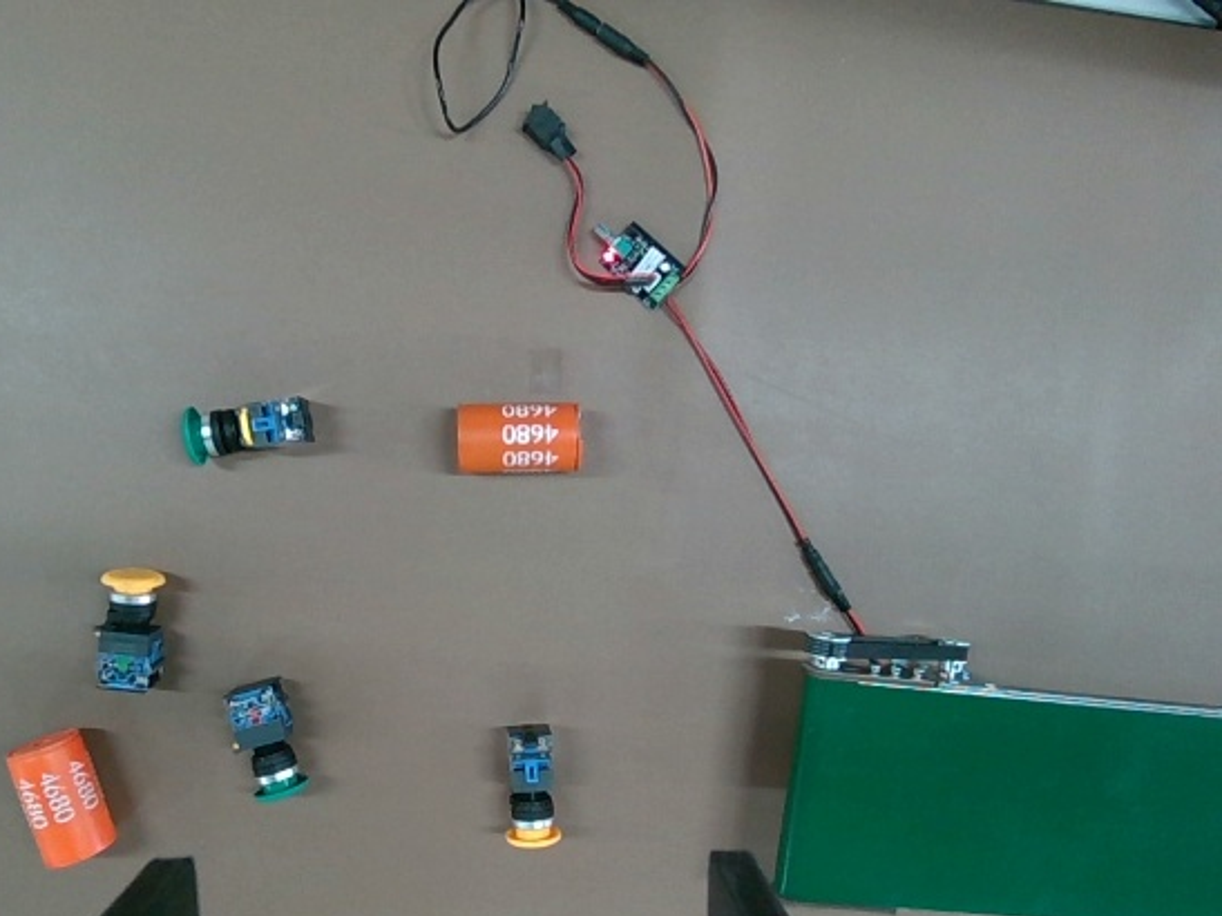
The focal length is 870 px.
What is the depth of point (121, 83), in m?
0.553
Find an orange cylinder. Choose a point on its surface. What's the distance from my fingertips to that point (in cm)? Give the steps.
Where the fingertips would meet: at (460, 873), depth ≈ 16.4 cm
Orange cylinder: at (52, 771), depth ≈ 56.2 cm
Ahead = object depth − fingertip depth = 56.2 − 16.4 = 39.8 cm
Right of the fingertips ≈ -29.2 cm
Down from the fingertips ≈ 8.5 cm
Distance = √(ahead² + right² + down²) = √(39.8² + (-29.2)² + 8.5²) = 50.1 cm
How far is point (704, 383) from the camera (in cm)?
59.2
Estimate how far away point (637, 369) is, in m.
0.589
